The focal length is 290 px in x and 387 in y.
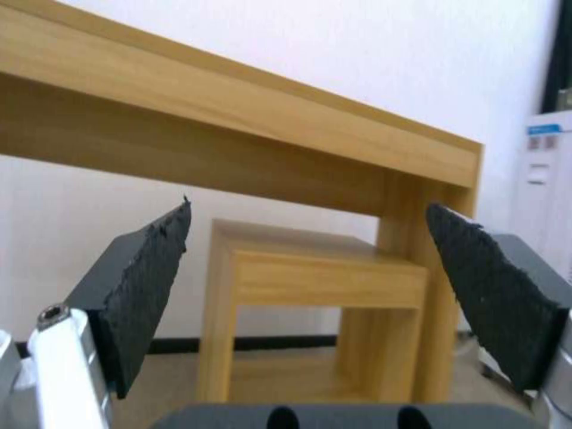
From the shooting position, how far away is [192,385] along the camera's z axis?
0.993 m
